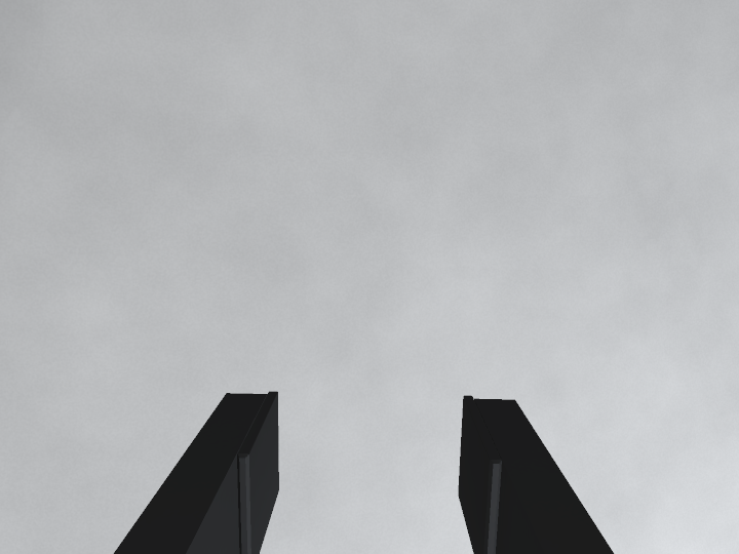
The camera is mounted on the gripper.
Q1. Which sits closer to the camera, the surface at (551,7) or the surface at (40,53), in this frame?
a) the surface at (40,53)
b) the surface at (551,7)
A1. a

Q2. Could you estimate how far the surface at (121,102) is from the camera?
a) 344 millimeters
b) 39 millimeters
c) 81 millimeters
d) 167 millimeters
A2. d

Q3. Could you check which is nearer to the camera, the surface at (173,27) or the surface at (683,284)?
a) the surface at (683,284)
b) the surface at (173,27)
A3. b

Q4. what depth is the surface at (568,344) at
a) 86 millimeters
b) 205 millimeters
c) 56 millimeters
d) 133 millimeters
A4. b

